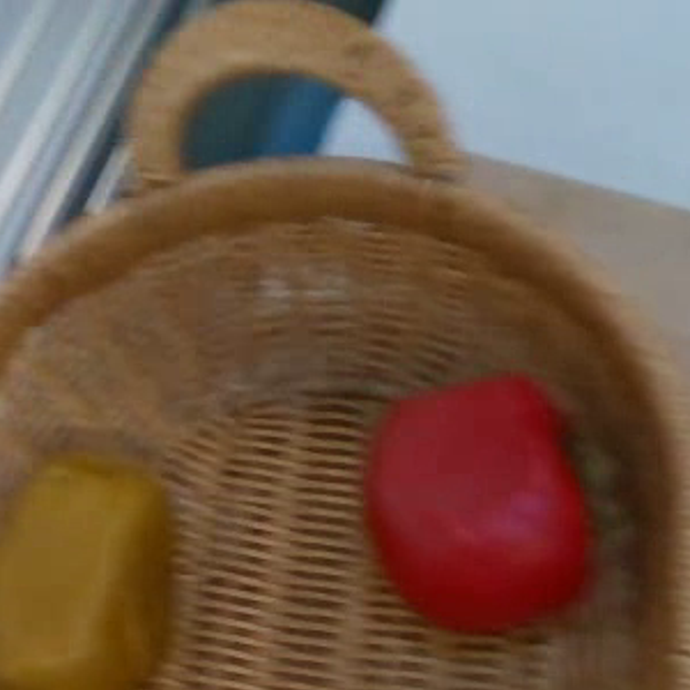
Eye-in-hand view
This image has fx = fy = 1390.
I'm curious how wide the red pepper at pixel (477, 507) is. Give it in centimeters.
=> 6.1
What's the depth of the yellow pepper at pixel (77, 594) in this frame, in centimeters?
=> 43.4
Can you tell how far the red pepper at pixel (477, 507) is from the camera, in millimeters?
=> 388
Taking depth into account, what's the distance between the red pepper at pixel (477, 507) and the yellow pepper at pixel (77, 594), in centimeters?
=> 13.0
